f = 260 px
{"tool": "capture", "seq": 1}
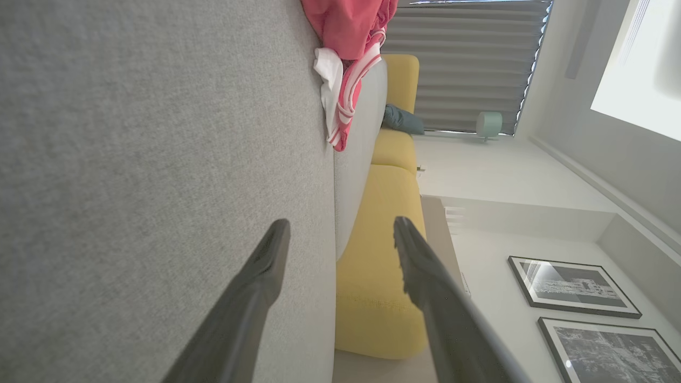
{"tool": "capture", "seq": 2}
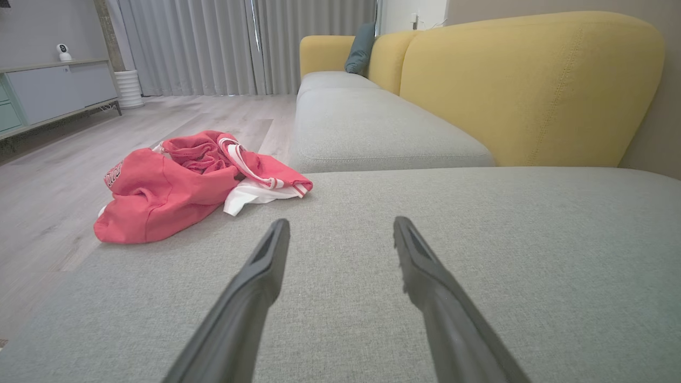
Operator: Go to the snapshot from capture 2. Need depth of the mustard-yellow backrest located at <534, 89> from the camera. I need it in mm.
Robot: 642 mm
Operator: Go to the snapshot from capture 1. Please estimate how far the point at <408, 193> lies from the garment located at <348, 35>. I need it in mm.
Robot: 1244 mm
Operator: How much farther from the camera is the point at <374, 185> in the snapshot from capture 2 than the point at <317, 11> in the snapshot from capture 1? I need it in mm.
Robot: 181 mm
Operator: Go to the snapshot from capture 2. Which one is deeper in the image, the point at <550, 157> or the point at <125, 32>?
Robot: The point at <125, 32>
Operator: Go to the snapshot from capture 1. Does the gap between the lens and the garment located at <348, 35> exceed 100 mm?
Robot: Yes
